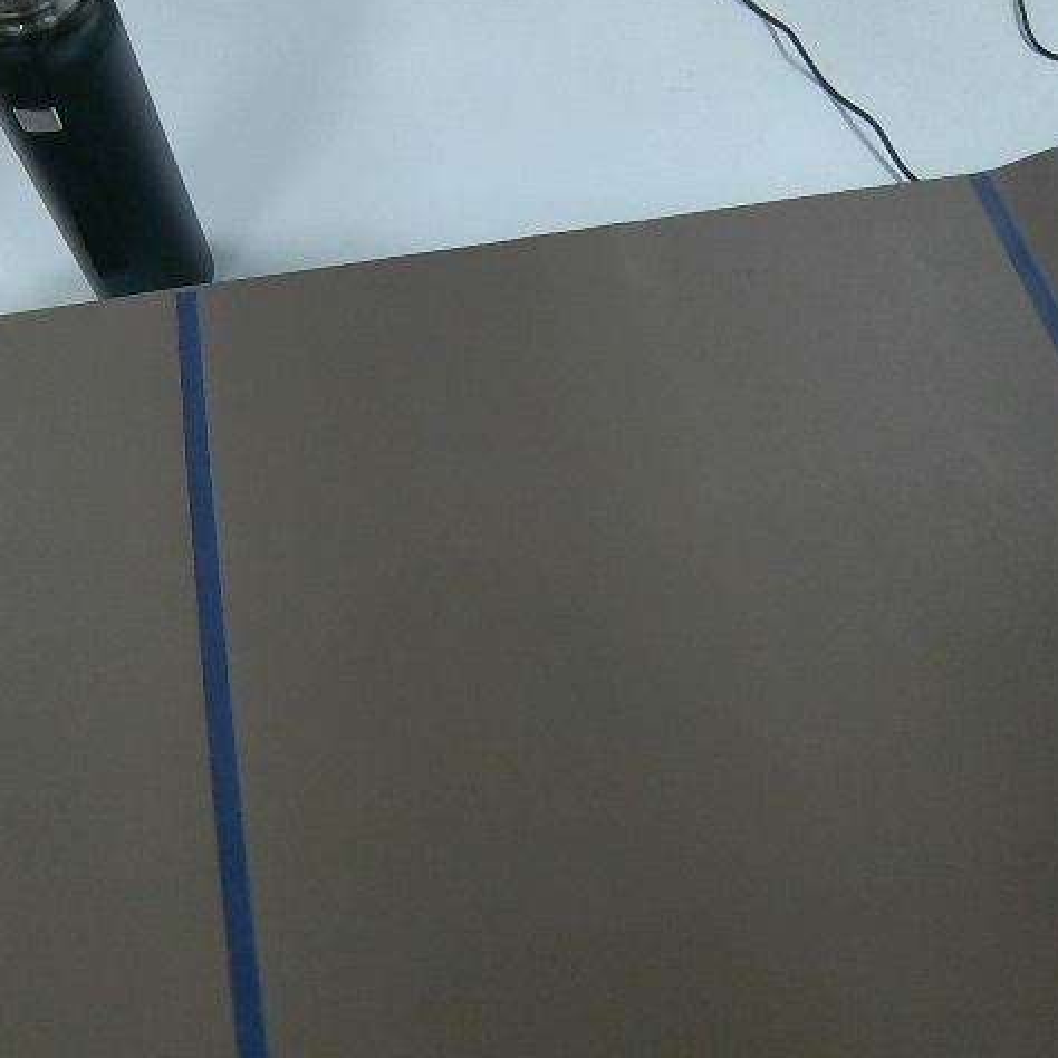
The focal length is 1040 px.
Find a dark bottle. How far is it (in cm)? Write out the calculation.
Pixel: (83, 132)
Endpoints: (21, 157), (153, 107)
Span in the image = sqrt((153 - 21)**2 + (157 - 107)**2) = 141 px
Physical span ~ 6.7 cm
Distance from the camera = focal length * physical span / span in the image = 1040 * 6.7 / 141 = 49.4 cm
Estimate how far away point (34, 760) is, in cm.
40.4
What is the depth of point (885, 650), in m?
0.419
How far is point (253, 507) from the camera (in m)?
0.450
